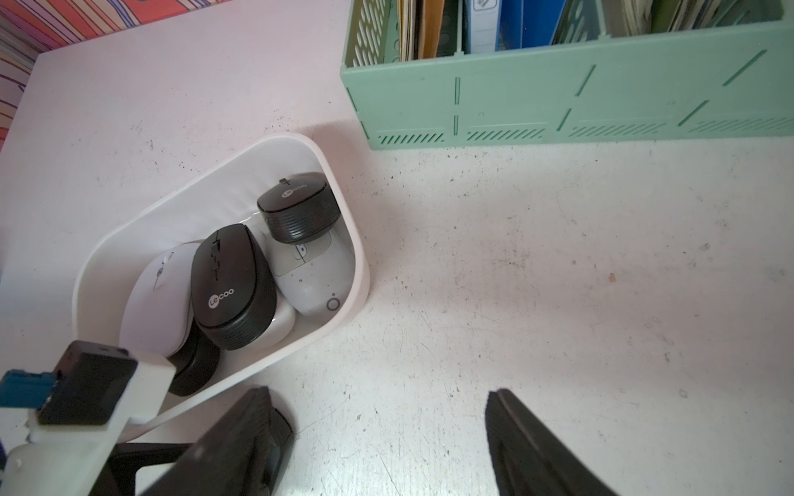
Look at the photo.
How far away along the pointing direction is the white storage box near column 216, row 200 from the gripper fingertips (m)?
0.193 metres
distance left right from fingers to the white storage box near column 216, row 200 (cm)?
Left by 16.2 centimetres
